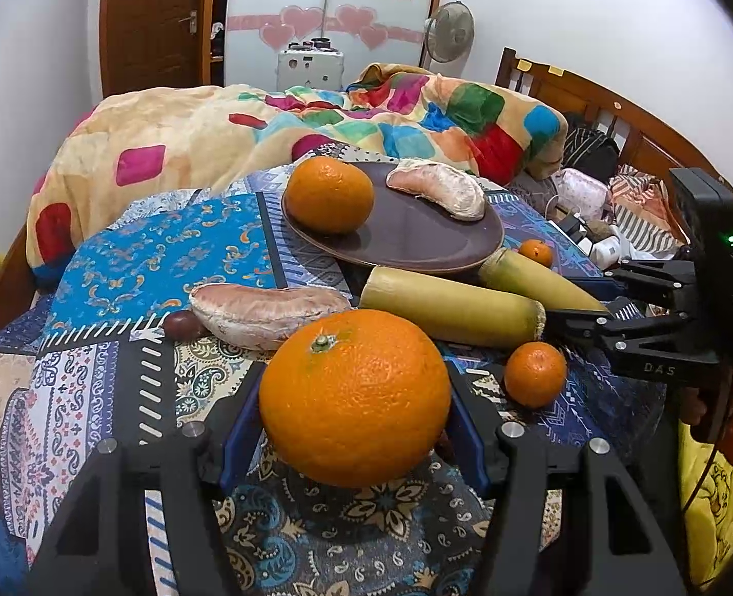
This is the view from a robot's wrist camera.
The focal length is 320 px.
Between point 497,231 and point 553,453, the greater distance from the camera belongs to point 497,231.
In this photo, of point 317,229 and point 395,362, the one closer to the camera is point 395,362.
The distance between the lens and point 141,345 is 15.5 centimeters.
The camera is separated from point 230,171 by 42.9 centimeters.
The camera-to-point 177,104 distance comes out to 54.3 centimeters.
